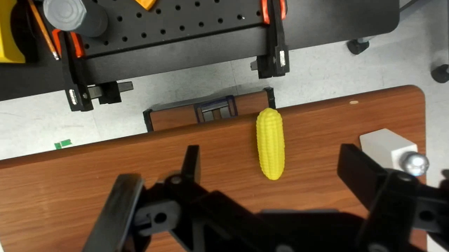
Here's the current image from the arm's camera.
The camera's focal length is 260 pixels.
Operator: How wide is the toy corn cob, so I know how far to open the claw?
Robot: Approximately 0.033 m.
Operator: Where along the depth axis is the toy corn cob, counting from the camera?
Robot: Approximately 0.311 m.
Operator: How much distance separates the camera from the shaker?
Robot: Approximately 0.294 m.
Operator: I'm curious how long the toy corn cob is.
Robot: Approximately 0.093 m.
